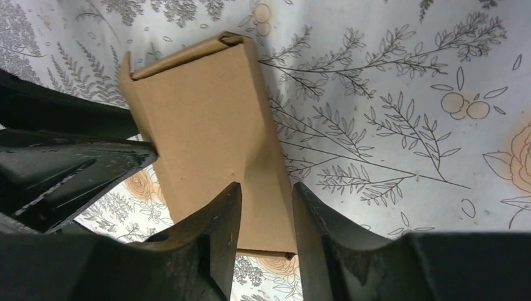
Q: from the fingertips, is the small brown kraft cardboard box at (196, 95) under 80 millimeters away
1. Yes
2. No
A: 1
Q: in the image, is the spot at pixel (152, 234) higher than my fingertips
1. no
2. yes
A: 1
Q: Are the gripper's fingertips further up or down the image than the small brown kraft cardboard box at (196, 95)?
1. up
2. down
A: 2
